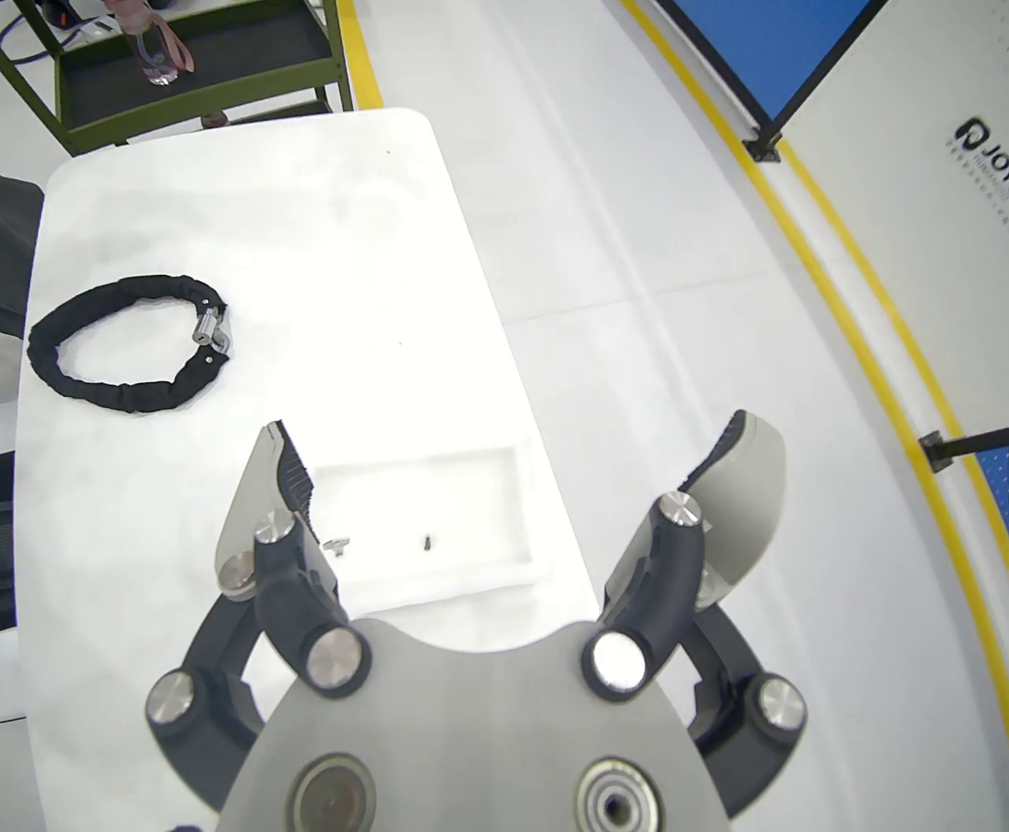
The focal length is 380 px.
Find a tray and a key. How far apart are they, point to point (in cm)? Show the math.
Tray: pixel (473, 505), depth ≈ 42.0 cm
Key: pixel (340, 547), depth ≈ 39.1 cm
Offset across the image ≈ 14.1 cm
Depth offset = 42.0 − 39.1 = 2.9 cm
Distance = √(offset across the image² + depth offset²) = √(14.1² + 2.9²) = 14.4 cm
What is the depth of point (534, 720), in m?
0.052
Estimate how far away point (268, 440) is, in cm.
10.5
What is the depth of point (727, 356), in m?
1.296
